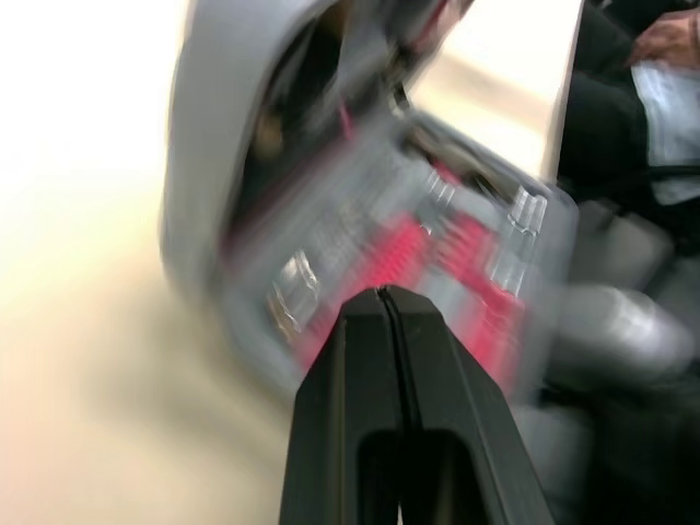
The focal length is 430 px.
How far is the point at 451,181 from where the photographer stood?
0.235 meters

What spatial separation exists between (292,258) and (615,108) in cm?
97.1

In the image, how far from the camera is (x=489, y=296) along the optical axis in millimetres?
192

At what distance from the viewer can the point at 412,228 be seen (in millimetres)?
206

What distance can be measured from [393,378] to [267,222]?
13.2 cm

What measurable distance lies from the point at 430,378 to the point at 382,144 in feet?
0.627

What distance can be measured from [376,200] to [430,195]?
0.033 m

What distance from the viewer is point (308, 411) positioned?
6.3cm

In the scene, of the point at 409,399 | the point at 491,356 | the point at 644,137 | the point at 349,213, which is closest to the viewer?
the point at 409,399

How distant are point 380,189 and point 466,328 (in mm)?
80

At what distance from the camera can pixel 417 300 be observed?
8.1 centimetres

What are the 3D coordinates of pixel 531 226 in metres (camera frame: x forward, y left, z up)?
(0.229, -0.096, 0.020)

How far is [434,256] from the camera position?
19.8 cm

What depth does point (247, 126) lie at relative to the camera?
0.285 ft

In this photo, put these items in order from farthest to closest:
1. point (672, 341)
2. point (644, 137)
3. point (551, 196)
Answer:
point (644, 137) > point (672, 341) > point (551, 196)

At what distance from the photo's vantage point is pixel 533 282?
0.678 ft

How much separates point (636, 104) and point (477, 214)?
90.5 centimetres

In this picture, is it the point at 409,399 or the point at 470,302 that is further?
the point at 470,302

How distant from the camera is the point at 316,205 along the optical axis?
196 millimetres

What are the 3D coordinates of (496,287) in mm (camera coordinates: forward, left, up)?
(197, -66, -11)

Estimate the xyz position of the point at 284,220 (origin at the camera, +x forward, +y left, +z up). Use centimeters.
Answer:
(18.7, 2.9, 1.9)

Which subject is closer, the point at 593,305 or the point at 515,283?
the point at 515,283
